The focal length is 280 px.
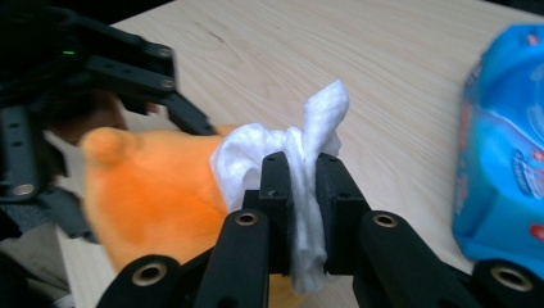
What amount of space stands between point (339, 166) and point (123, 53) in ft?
0.485

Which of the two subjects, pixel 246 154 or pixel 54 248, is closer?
pixel 246 154

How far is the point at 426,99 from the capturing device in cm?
29.1

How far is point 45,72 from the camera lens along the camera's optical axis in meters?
0.144

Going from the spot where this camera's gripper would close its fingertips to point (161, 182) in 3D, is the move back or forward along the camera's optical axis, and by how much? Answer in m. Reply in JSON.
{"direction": "forward", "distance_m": 0.021}

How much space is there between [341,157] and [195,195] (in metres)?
0.169

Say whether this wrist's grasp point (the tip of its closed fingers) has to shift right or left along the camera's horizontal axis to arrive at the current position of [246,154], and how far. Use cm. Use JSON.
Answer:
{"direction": "left", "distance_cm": 1.8}

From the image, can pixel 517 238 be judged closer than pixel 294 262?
No

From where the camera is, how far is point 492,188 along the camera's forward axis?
0.161m

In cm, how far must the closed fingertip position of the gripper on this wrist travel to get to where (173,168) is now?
5.4

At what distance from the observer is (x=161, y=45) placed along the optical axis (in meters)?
0.171

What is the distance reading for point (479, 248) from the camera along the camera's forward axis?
0.559 ft

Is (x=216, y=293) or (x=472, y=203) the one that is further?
(x=472, y=203)

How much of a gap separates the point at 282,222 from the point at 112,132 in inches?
4.00

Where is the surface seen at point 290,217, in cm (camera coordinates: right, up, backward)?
(0.5, -1.8, -8.0)

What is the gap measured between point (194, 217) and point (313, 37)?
0.347 m

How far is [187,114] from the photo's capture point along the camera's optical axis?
158mm

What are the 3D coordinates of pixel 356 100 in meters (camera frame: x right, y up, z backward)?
(0.091, 0.057, -0.301)

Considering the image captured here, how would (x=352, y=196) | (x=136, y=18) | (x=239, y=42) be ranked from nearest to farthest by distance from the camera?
1. (x=352, y=196)
2. (x=239, y=42)
3. (x=136, y=18)

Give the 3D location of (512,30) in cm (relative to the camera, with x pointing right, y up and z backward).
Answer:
(20.9, 10.8, -24.1)

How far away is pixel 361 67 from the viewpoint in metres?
0.336

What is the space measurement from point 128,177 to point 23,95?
7.3 cm

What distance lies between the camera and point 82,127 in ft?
0.585

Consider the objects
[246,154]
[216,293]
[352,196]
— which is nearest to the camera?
[216,293]

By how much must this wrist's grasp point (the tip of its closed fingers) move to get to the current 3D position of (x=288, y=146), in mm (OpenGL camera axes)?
(-3, 9, 7)

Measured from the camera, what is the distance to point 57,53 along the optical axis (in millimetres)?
149

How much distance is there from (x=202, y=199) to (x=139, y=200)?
0.035m
